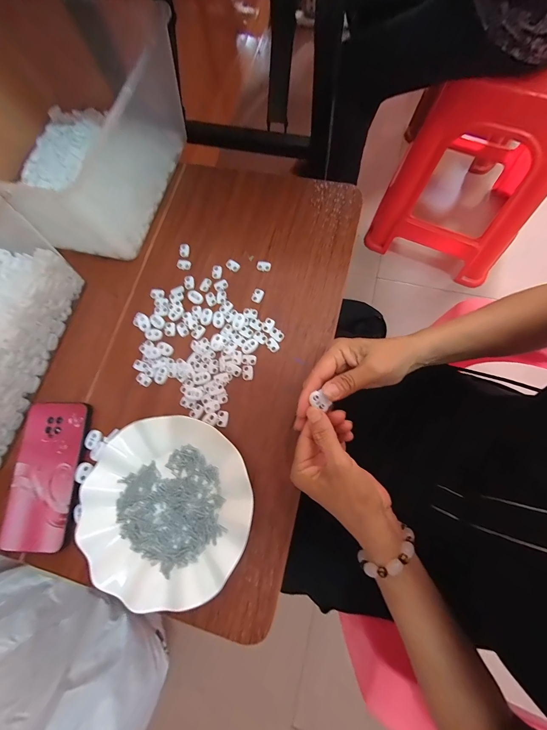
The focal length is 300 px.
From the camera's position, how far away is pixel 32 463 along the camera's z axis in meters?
0.349

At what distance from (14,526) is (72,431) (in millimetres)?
113

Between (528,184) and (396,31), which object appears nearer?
(396,31)

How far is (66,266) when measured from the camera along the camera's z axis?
0.388 m

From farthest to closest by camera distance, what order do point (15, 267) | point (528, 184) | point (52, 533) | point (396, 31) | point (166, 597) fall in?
point (528, 184) > point (396, 31) > point (15, 267) > point (52, 533) > point (166, 597)

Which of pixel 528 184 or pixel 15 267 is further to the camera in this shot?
pixel 528 184

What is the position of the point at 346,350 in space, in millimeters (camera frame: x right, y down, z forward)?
(76, -15, 308)

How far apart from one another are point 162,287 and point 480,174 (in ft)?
4.018

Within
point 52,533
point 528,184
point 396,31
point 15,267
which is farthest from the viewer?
point 528,184

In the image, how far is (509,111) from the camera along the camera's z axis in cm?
57.0

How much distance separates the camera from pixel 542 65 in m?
0.518

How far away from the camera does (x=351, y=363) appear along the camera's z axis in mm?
310

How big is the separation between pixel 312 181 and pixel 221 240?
16.8 centimetres

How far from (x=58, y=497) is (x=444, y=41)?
2.983 feet

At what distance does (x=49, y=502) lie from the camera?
33.5 cm

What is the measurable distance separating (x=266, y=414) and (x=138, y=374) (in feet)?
0.574

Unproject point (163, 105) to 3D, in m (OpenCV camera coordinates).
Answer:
(-0.172, -0.406, 0.462)

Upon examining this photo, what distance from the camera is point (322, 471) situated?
27.9cm

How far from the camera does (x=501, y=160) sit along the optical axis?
926 mm

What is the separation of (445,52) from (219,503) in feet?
2.694

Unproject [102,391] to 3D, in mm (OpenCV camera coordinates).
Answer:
(-218, 34, 379)

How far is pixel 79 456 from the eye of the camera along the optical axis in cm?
35.1

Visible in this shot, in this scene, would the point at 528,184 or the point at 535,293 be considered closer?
the point at 535,293
